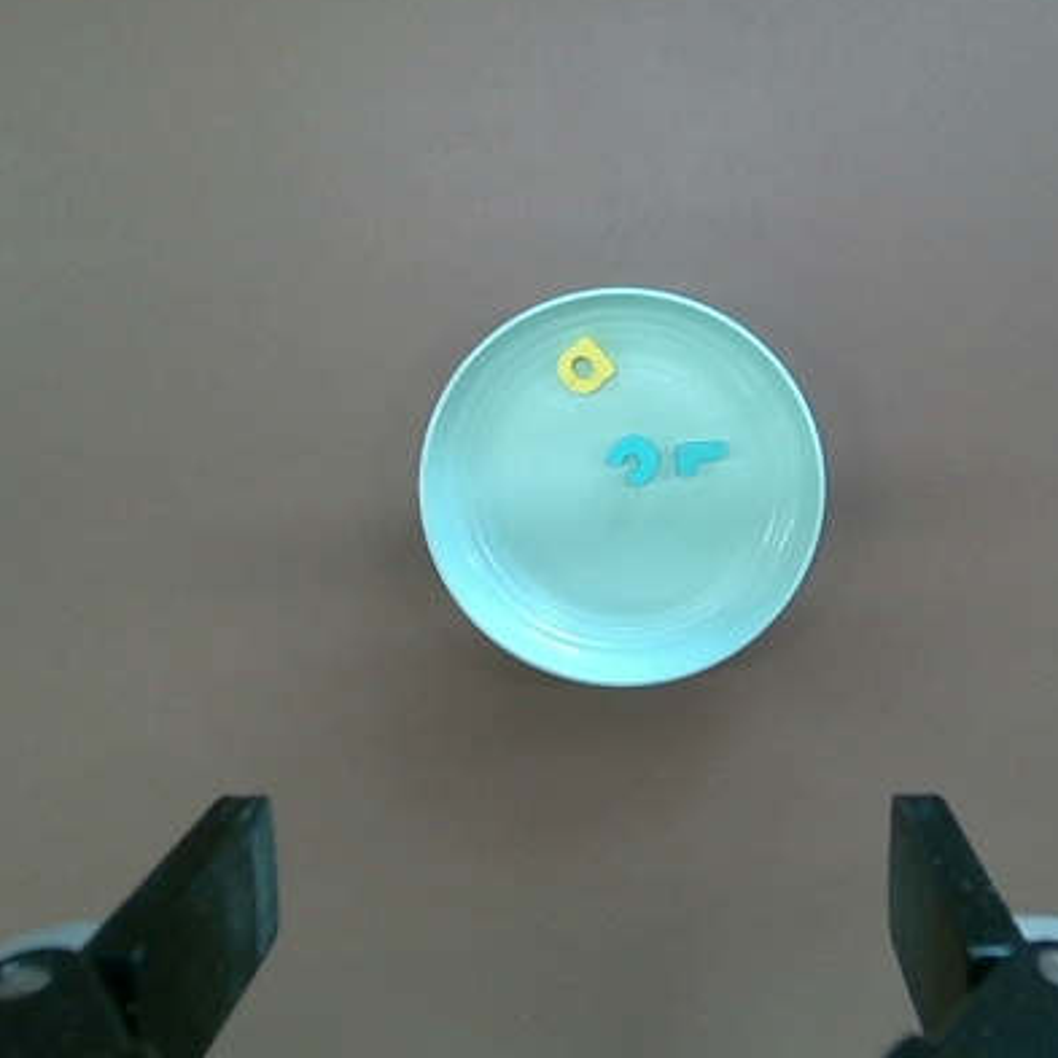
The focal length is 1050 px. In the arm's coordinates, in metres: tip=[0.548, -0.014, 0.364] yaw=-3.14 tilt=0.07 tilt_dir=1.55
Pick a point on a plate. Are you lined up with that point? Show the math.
Plate: at (623, 453)
Spot straight below the gripper: (632, 436)
Error right in the image ≈ -0.005 m
Error up in the image ≈ -0.008 m
Image right, in the arm's axes = (cos(yaw), sin(yaw)) = (cos(-3.14), sin(-3.14)) = (-1.000, -0.002)
Image up, in the arm's axes = (-sin(yaw), cos(yaw)) = (0.002, -1.000)
Move = error right × image right + error up × image up = -0.005 × (-1.000, -0.002) + (-0.008) × (0.002, -1.000) = (0.005, 0.008) m
Target = tip + move = (0.548, -0.014) + (0.005, 0.008) = (0.553, -0.006) m
Length of the move = √(0.005² + 0.008²) = 0.009 m
Lined up (within 0.02 m)? 0.009 < 0.02, so yes
